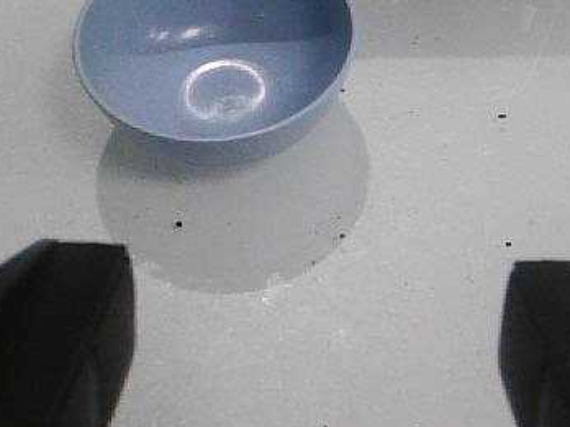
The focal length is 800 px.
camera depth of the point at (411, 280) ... 37.1 centimeters
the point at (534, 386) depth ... 9.7 centimeters
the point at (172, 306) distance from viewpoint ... 37.0 centimeters
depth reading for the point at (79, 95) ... 43.6 centimeters
